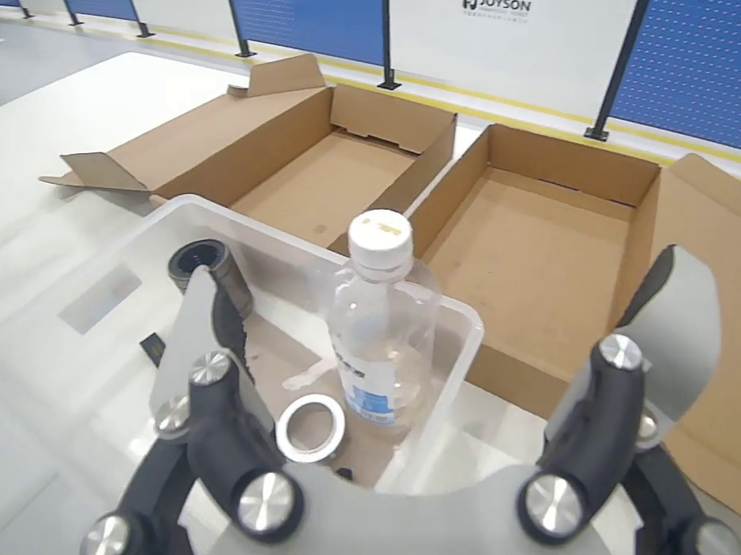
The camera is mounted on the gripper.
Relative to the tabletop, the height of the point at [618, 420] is 23 cm.
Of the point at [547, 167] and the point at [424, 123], the point at [547, 167] is lower.
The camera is 31 cm above the tabletop.
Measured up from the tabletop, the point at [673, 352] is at 23 cm.
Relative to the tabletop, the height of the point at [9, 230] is 0 cm.
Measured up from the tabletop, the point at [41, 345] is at 7 cm.
